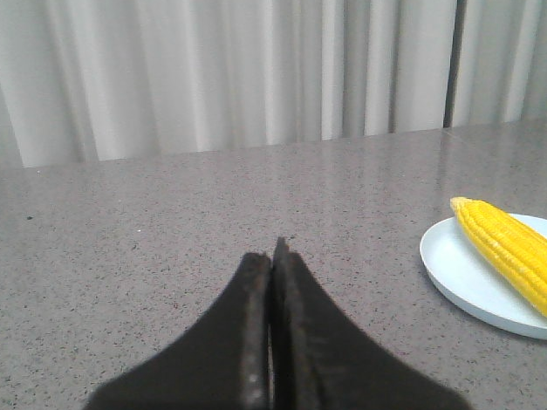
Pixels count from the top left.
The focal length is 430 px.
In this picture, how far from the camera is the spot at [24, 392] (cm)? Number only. 32
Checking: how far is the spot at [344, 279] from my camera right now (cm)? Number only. 42
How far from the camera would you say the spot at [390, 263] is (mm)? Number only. 444
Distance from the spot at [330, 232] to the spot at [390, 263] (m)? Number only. 0.09
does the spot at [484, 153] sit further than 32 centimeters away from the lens yes
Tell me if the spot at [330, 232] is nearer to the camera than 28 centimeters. no
